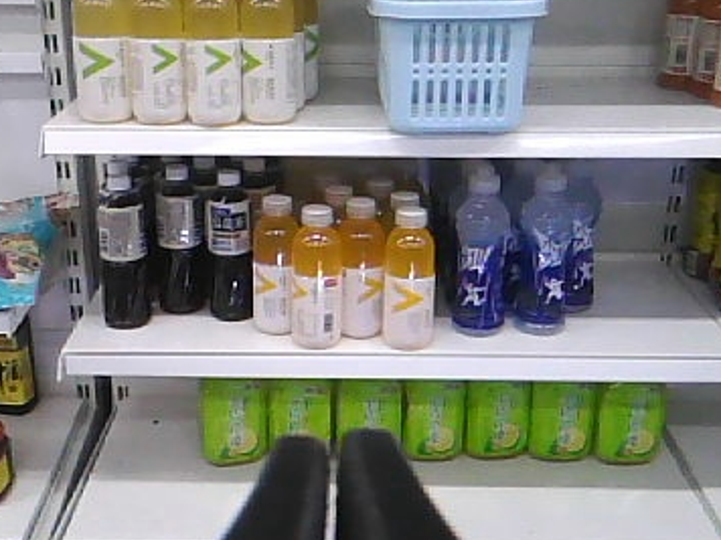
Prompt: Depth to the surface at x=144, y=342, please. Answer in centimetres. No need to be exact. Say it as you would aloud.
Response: one hundred thirty-two centimetres

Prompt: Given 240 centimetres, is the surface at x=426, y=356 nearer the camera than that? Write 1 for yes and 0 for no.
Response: 1

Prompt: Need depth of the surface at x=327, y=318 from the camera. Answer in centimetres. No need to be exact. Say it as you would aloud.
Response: one hundred twenty-nine centimetres

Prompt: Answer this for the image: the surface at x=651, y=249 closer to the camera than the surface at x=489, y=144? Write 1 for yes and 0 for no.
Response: 0

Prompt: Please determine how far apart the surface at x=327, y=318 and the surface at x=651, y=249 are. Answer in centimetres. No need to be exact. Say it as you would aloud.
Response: sixty-three centimetres

